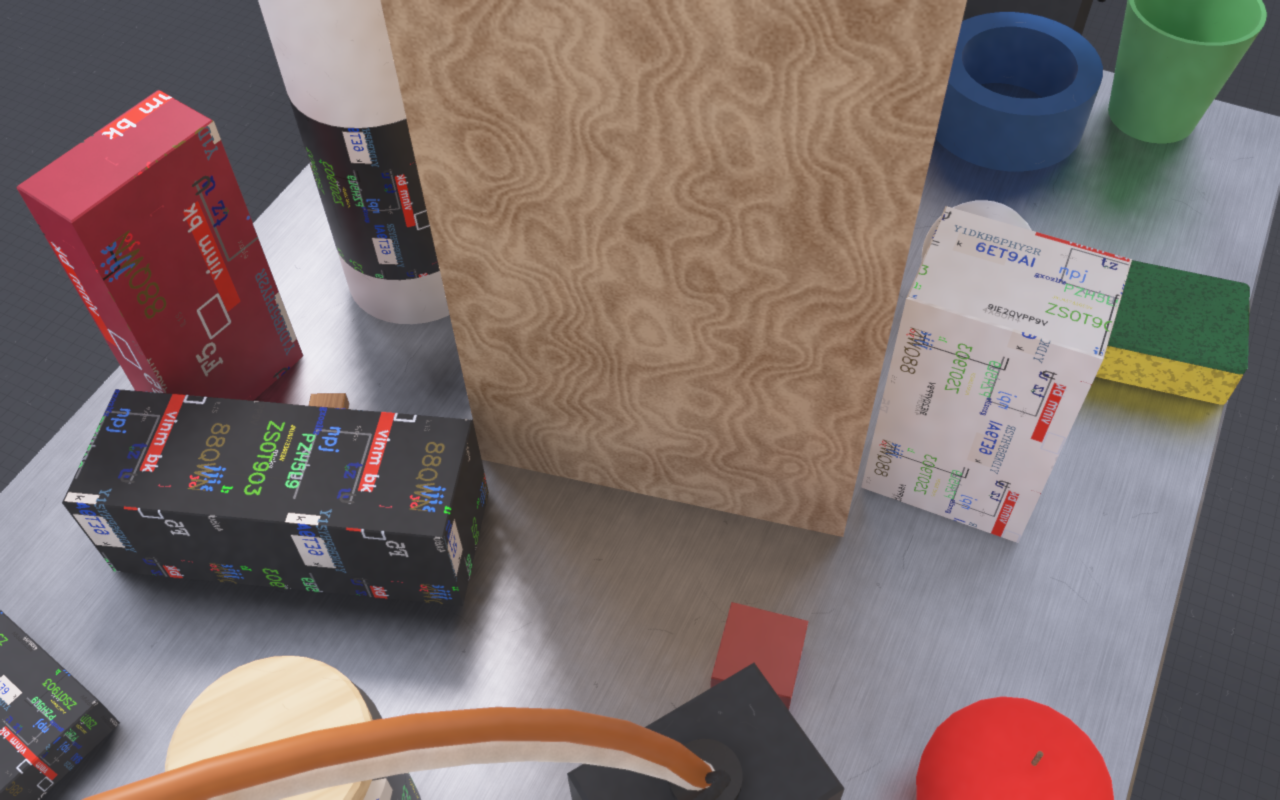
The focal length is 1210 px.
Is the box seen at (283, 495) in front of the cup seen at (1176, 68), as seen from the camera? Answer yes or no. Yes.
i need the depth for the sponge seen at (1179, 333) 682 millimeters.
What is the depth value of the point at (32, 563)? 647 millimeters.
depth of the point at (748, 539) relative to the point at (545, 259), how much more 116 millimeters.
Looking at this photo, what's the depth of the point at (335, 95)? 602 millimeters.
